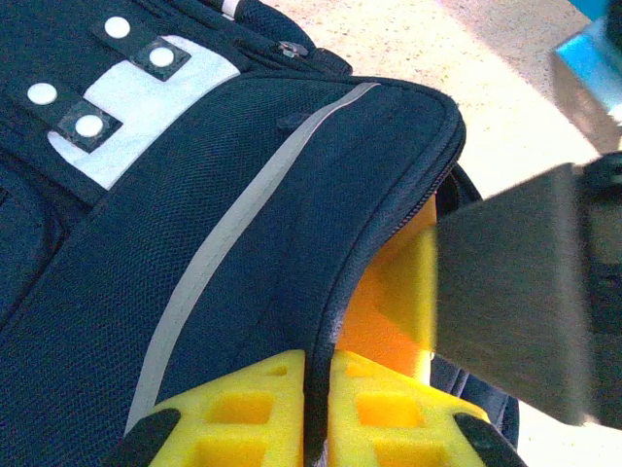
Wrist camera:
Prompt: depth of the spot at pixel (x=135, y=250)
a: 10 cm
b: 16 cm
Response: b

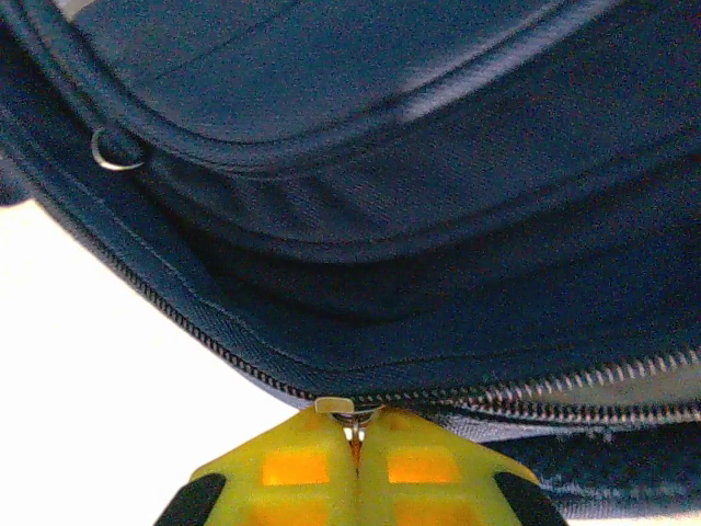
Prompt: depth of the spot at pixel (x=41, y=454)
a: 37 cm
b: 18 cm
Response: b

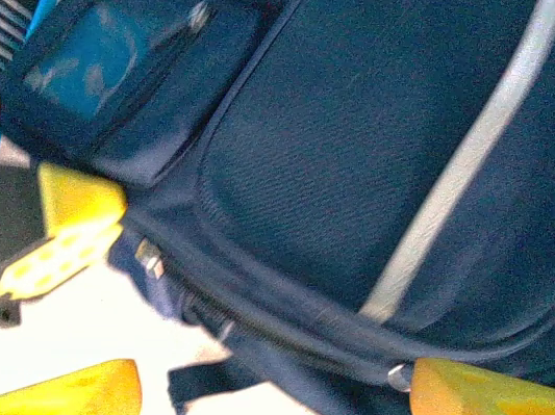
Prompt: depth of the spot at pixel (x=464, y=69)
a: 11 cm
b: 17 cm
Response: b

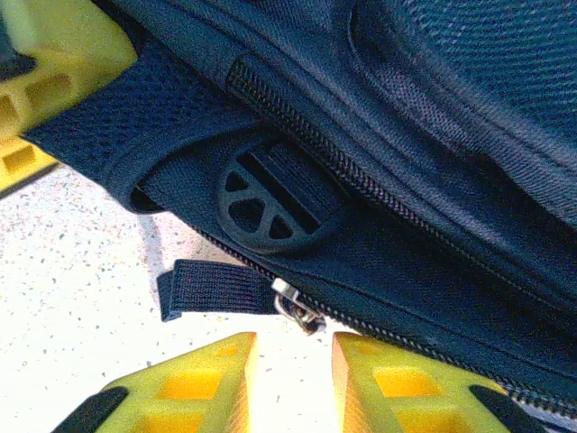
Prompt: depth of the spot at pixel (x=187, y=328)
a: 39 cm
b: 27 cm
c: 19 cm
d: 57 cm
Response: c

